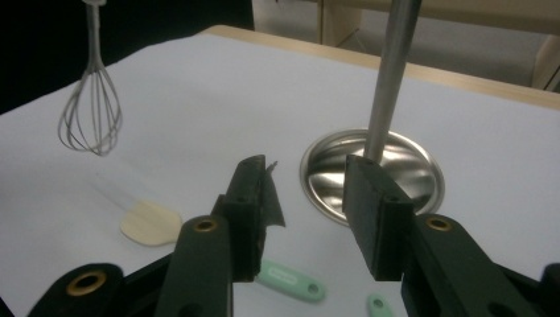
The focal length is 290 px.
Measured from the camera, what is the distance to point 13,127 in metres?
0.41

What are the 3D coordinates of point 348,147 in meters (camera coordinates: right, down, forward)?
(0.079, -0.013, 0.332)

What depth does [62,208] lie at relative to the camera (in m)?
0.30

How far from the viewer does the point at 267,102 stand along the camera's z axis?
0.42 meters

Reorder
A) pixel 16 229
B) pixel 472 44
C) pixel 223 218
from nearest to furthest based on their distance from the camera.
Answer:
pixel 223 218 → pixel 16 229 → pixel 472 44

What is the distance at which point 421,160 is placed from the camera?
1.011 feet

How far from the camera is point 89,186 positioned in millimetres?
321

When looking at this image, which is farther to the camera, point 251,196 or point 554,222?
point 554,222

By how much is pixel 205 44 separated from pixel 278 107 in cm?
27.1

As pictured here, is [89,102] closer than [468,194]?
No

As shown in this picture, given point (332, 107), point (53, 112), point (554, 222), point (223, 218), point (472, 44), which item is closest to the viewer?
point (223, 218)

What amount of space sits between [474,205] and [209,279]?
0.970ft

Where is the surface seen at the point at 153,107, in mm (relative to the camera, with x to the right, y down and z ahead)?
(-187, -75, 425)

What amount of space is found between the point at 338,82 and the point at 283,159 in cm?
18.3

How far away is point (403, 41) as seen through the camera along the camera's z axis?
20.2 cm

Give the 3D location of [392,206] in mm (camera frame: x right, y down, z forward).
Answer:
(28, 12, 72)

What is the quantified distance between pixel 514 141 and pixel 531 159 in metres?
0.03

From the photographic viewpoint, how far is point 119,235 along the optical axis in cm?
27.4

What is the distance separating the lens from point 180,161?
0.34 m

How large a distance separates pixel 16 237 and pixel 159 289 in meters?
0.32

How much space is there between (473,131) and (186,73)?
0.43 metres

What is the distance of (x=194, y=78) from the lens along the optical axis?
479mm
